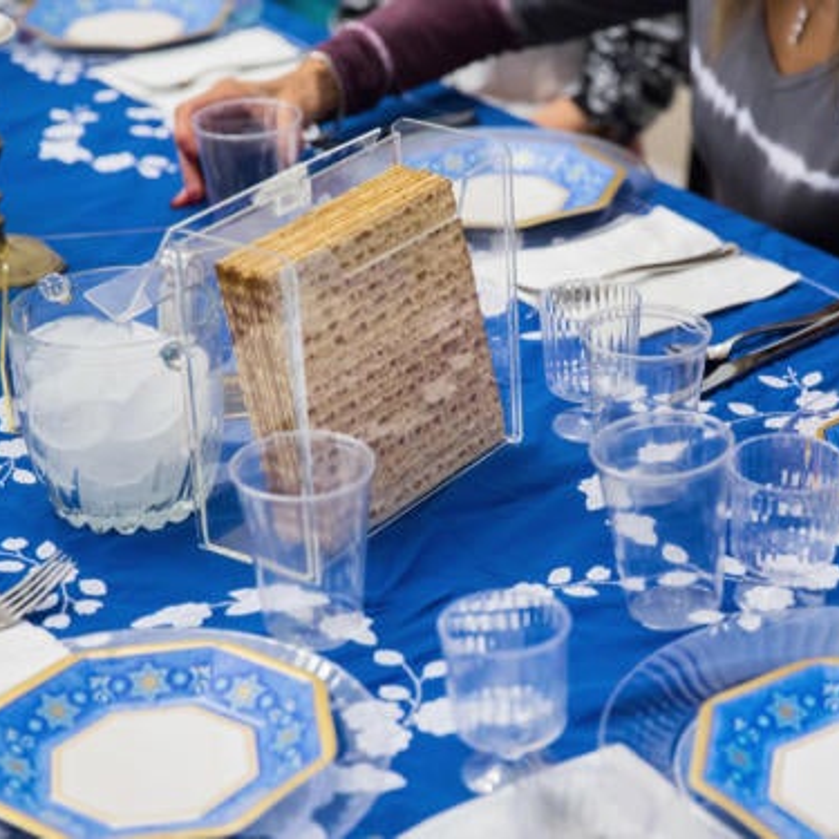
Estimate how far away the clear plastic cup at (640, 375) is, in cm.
120.8
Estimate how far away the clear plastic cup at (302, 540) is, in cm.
103.1
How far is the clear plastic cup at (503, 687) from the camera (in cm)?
92.6
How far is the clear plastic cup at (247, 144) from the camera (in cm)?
162.5
